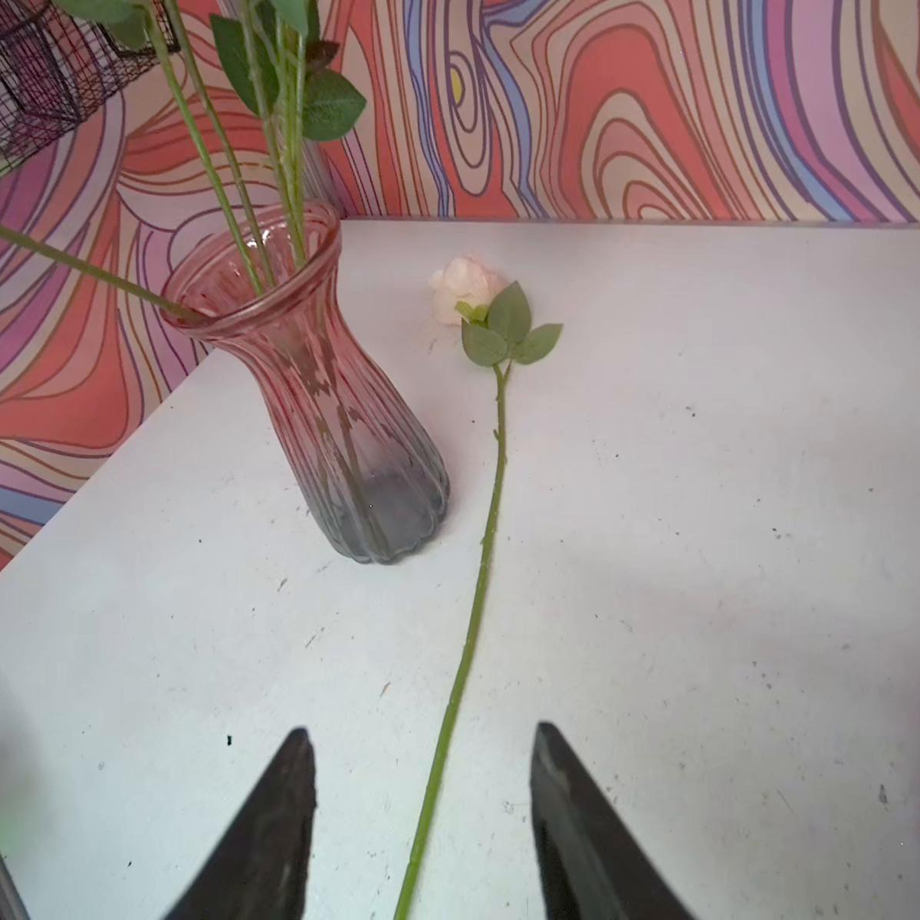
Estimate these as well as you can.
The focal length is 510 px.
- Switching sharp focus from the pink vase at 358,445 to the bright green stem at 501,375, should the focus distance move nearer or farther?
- Farther.
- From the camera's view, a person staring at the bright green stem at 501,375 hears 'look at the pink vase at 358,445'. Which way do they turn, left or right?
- Left.
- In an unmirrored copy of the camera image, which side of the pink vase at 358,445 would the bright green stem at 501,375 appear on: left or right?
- Right.
